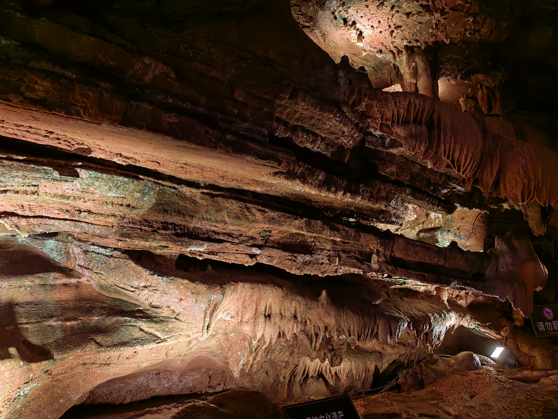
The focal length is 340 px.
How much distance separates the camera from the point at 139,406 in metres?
4.19

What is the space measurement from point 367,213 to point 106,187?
317cm

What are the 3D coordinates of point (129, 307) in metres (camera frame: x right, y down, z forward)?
(-1.64, 1.07, 3.70)

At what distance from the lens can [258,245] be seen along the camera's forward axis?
13.1 ft

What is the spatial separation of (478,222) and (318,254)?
329 cm

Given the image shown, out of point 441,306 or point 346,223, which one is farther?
point 441,306

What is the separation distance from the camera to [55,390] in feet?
11.2

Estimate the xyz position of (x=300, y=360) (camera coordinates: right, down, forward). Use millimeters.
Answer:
(311, 2237, 4988)

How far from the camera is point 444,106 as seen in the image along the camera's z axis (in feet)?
10.4

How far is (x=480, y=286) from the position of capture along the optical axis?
4.85 metres

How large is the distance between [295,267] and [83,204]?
2.44m

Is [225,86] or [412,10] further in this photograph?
[412,10]

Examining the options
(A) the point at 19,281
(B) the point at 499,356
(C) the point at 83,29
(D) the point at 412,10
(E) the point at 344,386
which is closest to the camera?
(C) the point at 83,29

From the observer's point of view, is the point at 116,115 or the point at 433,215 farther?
the point at 433,215

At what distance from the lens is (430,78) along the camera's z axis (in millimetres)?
4750

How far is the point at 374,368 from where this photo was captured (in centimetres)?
558

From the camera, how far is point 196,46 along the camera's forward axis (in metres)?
2.28

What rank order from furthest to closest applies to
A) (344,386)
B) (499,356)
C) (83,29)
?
(499,356)
(344,386)
(83,29)

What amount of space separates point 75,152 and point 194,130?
44.0 inches

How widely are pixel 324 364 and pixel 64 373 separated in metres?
3.49

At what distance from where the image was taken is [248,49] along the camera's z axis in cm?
246

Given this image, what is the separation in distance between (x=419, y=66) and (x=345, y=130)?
259 centimetres

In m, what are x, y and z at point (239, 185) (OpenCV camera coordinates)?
(-0.40, -0.25, 3.47)
